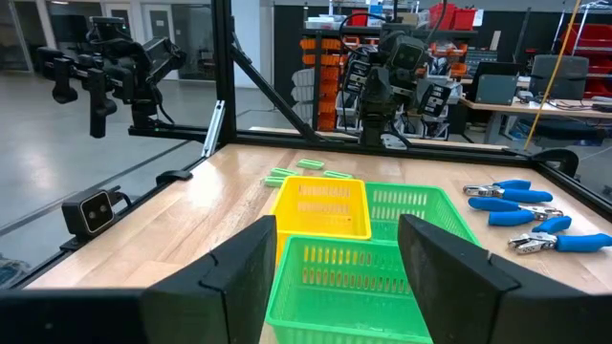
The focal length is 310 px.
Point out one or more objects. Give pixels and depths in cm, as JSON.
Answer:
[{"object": "pliers", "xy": [512, 205], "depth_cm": 48.8}]

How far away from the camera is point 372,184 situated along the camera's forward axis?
1.459ft

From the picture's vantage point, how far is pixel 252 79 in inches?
28.96

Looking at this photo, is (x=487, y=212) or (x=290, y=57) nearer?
(x=487, y=212)

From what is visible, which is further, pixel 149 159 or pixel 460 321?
pixel 149 159

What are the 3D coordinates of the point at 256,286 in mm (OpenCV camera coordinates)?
(-12, 28, 79)

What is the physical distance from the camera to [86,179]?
2.441 m

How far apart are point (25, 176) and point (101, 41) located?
8.348 feet

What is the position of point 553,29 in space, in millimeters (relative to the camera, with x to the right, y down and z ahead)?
(2502, -1470, 3093)

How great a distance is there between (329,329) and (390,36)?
524 millimetres

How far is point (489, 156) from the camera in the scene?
0.718 m

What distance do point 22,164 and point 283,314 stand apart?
3.337 metres

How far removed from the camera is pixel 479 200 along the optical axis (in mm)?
497

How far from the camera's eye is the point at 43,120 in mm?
3703

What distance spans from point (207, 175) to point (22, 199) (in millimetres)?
2331

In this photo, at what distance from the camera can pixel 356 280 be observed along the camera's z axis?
0.317 m

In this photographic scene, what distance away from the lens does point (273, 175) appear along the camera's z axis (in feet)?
1.973

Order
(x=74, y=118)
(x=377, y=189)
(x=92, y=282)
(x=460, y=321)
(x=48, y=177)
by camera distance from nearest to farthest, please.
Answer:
(x=460, y=321), (x=92, y=282), (x=377, y=189), (x=48, y=177), (x=74, y=118)
